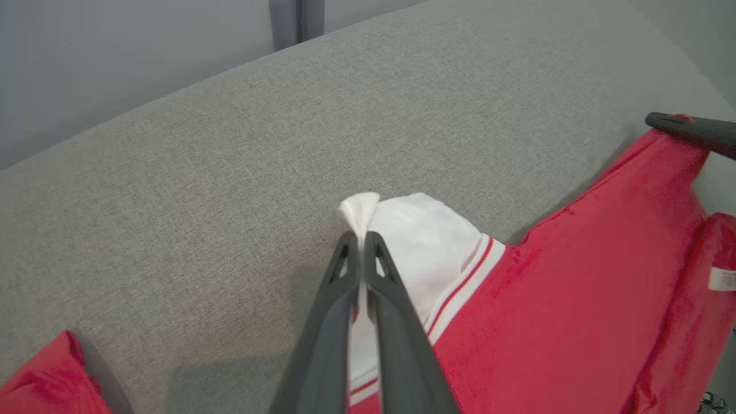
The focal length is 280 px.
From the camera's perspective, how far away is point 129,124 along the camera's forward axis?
0.669 ft

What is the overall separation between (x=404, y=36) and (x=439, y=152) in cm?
14.9

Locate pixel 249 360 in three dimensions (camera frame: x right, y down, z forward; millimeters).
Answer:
(-67, 81, 160)

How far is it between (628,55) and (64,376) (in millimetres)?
537

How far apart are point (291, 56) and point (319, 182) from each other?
0.467 feet

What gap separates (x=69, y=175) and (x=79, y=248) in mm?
57

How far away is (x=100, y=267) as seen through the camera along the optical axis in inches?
6.28

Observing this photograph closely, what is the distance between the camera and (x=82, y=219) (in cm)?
16.8

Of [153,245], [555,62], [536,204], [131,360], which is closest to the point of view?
[131,360]

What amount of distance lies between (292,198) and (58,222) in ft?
0.47

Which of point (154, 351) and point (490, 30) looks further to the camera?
point (490, 30)

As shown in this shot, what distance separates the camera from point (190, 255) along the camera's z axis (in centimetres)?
17.3

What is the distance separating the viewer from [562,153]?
0.840ft

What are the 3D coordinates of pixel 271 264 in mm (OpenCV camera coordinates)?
(-62, 29, 182)

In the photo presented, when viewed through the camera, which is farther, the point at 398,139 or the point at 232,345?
the point at 398,139

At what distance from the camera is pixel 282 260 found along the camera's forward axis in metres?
0.18

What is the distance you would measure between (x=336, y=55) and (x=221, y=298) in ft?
0.80

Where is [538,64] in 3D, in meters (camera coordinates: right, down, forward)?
(0.182, -0.166, 0.293)

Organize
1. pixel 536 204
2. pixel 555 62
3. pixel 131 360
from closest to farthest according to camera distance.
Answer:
pixel 131 360
pixel 536 204
pixel 555 62

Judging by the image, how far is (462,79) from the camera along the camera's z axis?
0.916ft

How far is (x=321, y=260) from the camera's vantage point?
19.0 cm

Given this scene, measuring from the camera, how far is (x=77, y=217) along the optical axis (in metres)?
0.17

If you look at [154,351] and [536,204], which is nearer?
[154,351]
